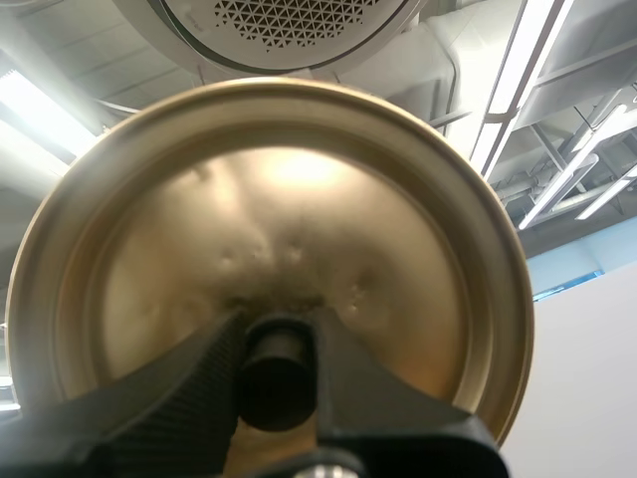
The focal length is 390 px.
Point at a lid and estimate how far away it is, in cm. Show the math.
Position in the image: (262, 194)
Edge pixels: (26, 238), (525, 268)
Size in the image = sqrt((525 - 26)**2 + (268 - 238)**2) = 500 px
True size ~ 16.1 cm
Depth = focal length * true size / size in the image = 390 * 16.1 / 500 = 12.6 cm
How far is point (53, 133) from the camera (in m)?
1.469
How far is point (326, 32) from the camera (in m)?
1.018
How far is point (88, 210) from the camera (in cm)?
12.3
